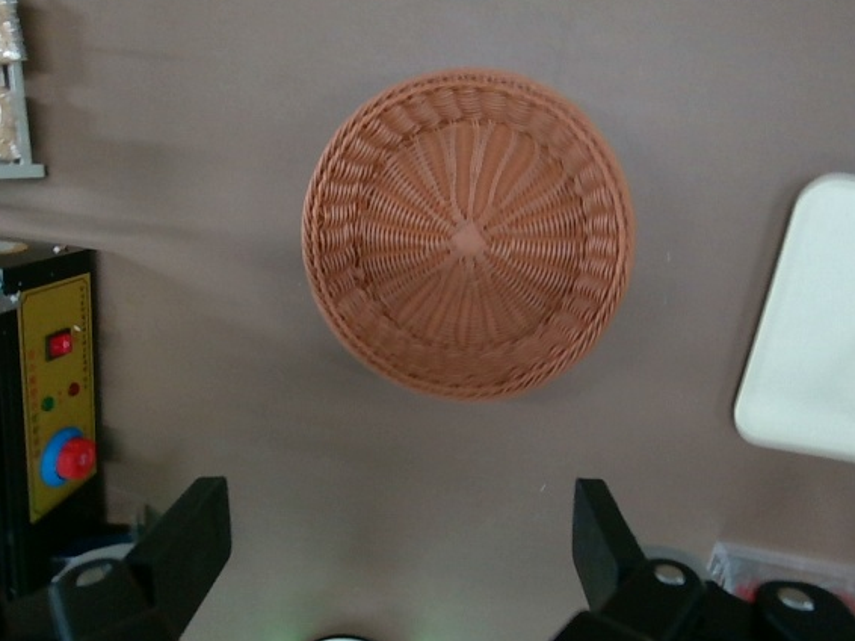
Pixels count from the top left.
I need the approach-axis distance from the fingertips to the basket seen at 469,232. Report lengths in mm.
413mm.

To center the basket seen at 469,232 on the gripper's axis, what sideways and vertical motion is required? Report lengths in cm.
The gripper should go 3.3cm right and 4.9cm up.

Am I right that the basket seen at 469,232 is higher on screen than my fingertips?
Yes.

